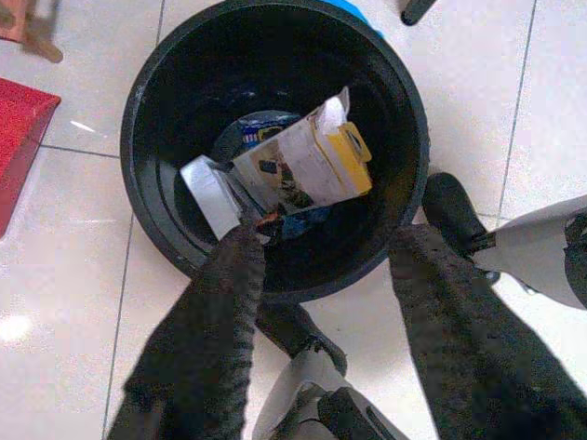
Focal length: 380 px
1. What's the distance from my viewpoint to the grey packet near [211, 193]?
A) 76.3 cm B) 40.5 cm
B)
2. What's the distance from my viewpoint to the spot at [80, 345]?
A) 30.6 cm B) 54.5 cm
B)
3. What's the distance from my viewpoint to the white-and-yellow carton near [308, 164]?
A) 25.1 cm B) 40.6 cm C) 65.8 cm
B)
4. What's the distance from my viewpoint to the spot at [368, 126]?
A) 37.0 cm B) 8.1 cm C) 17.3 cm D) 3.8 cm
A)
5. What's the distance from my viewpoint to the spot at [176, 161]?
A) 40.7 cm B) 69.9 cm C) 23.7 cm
A)
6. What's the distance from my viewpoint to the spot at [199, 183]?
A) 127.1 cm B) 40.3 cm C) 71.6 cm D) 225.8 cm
B)
